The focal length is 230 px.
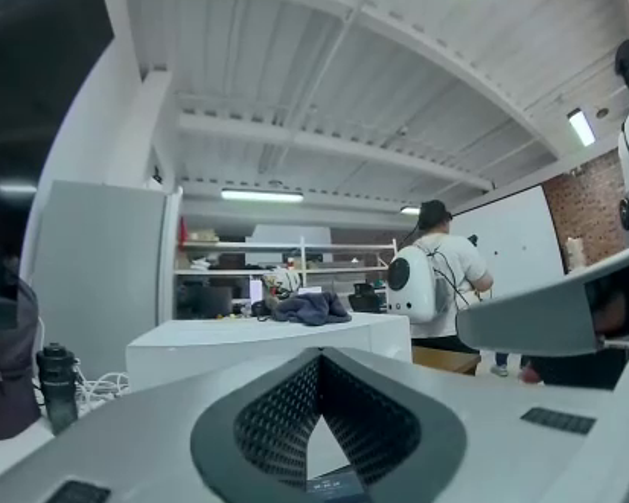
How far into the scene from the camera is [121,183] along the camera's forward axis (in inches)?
47.16

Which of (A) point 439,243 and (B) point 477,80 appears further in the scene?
(B) point 477,80

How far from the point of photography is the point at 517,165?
129.54 inches

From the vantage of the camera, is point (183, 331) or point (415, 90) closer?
point (183, 331)

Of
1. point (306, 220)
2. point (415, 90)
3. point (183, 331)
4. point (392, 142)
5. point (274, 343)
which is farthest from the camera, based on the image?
point (306, 220)

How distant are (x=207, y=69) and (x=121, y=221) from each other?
1.675 meters

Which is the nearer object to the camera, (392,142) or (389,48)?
(389,48)

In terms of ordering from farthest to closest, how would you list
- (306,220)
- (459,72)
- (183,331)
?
(306,220), (459,72), (183,331)

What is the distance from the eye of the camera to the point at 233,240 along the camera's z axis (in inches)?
178.71

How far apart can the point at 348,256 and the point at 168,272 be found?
4.336 m

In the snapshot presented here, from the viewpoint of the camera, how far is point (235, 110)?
2.086 m

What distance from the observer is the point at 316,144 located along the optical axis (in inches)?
99.90

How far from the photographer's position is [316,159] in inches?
124.09

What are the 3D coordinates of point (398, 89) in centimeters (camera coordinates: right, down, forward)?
(85.4, -164.7, 192.2)

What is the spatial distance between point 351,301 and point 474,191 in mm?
3819

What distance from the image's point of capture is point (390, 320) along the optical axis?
396 mm

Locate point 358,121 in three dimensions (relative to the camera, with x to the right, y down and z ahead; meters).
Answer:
(0.516, -1.527, 2.408)

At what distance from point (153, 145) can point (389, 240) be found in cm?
469.7

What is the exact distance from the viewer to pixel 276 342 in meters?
0.314

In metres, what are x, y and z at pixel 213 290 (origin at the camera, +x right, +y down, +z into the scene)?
(-1.399, 0.554, 3.057)

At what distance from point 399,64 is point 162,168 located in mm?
2320

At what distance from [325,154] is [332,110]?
84.2cm

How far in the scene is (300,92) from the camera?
1933mm
